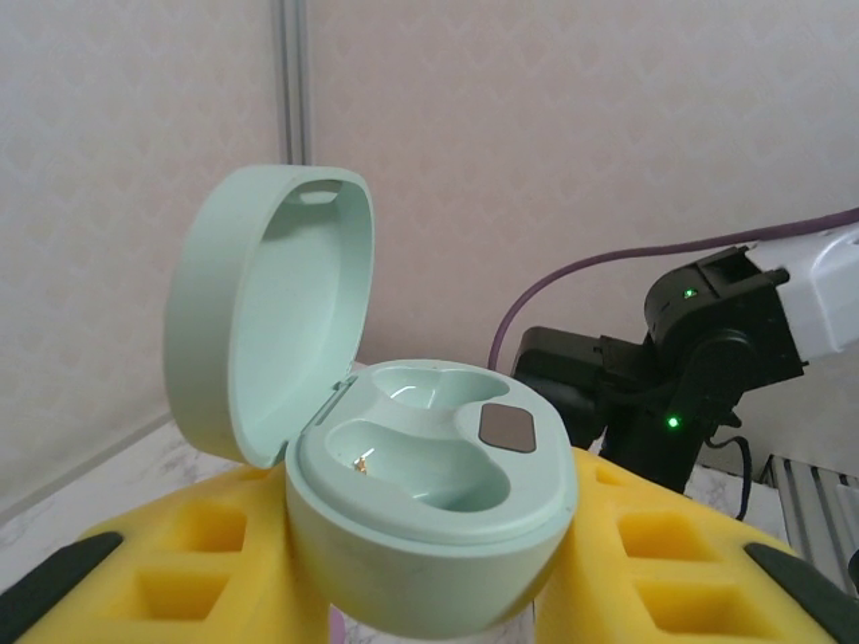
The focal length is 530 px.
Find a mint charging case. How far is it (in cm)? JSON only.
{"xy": [434, 490], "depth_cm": 8.0}
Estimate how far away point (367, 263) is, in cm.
11.9
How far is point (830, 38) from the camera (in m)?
0.498
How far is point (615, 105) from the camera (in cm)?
60.0
